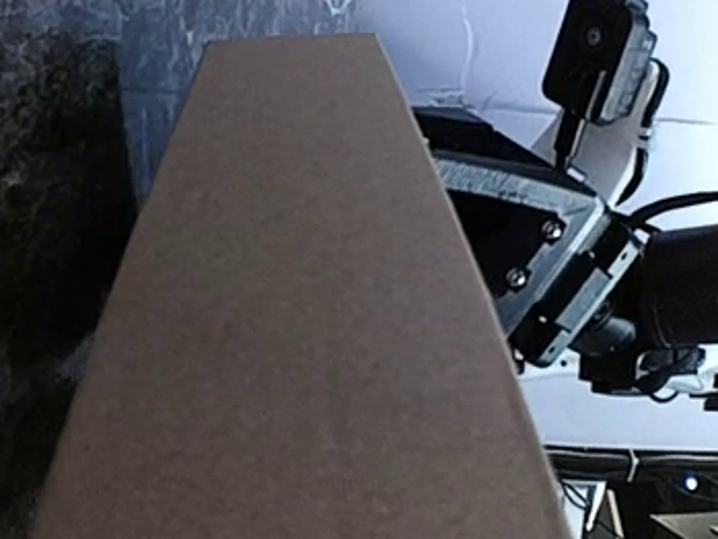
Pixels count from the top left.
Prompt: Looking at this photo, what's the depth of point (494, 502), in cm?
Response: 7.5

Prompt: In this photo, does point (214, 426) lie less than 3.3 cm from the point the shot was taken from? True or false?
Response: False

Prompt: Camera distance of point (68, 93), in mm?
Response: 153

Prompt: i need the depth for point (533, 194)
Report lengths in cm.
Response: 23.4

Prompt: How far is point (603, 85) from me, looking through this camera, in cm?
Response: 26.1

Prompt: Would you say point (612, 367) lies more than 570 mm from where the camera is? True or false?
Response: False

